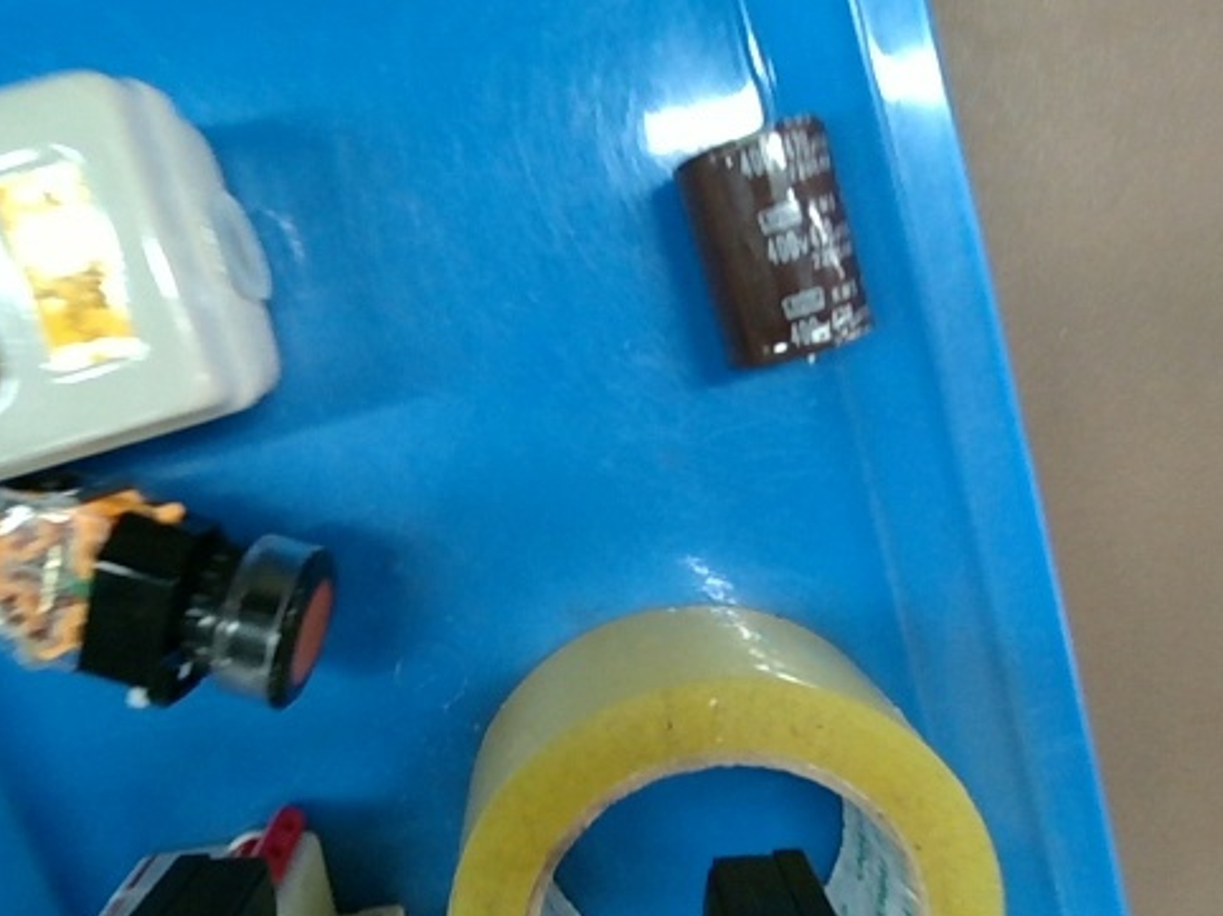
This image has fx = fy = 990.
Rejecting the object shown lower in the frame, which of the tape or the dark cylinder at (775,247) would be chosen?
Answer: the dark cylinder
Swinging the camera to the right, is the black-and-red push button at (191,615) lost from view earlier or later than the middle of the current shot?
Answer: earlier
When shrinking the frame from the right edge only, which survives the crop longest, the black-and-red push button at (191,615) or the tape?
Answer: the black-and-red push button
